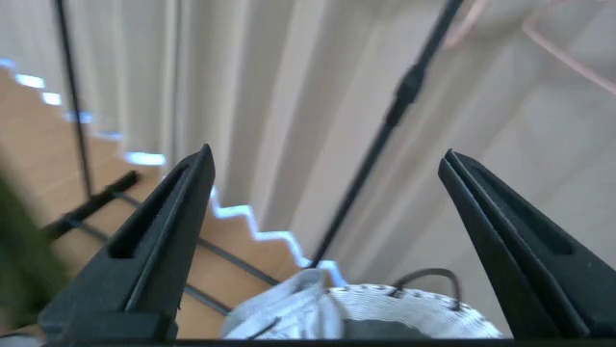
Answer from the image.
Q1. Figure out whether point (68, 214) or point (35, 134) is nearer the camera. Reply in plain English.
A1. In the depth comparison of point (35, 134) and point (68, 214), the closer one is point (68, 214).

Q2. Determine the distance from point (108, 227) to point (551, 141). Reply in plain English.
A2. The estimated distance from point (551, 141) to point (108, 227) is 1230 mm.

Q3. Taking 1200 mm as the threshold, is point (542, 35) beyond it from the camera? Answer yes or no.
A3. No

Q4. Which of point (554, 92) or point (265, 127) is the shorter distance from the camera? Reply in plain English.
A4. Looking at point (554, 92) and point (265, 127), the camera sits closer to point (554, 92).

